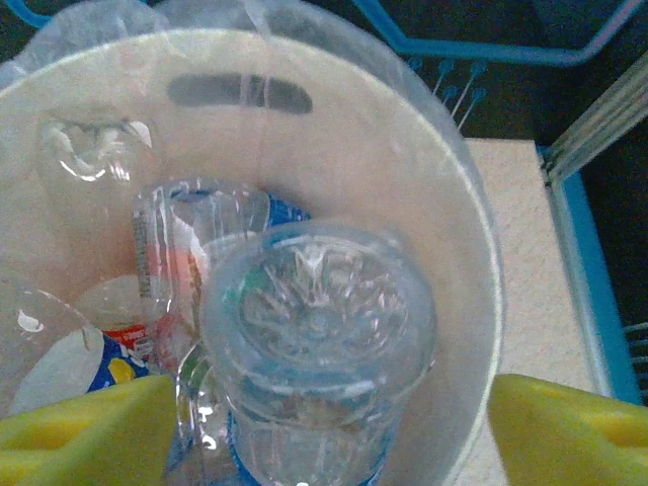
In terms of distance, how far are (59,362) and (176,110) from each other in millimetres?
156

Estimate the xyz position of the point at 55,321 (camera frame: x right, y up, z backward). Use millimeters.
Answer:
(-128, -35, -185)

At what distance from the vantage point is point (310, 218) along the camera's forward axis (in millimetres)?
336

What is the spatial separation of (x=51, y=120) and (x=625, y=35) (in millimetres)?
519

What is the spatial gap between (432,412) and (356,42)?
18.1cm

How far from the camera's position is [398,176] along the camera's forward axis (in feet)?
0.777

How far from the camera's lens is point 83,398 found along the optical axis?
76 millimetres

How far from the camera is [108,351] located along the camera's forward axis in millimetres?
192

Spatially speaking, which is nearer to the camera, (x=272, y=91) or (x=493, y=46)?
(x=272, y=91)

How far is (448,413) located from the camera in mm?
166

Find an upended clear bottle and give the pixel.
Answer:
(319,324)

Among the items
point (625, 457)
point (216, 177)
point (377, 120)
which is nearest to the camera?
point (625, 457)

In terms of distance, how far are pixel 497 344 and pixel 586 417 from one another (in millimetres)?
95

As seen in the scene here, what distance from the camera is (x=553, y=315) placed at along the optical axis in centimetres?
48.1

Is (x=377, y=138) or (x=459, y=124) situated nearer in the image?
(x=377, y=138)

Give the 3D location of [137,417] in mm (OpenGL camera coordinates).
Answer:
(-34, -31, -71)

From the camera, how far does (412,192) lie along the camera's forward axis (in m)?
0.230

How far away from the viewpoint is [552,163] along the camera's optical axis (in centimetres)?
57.6
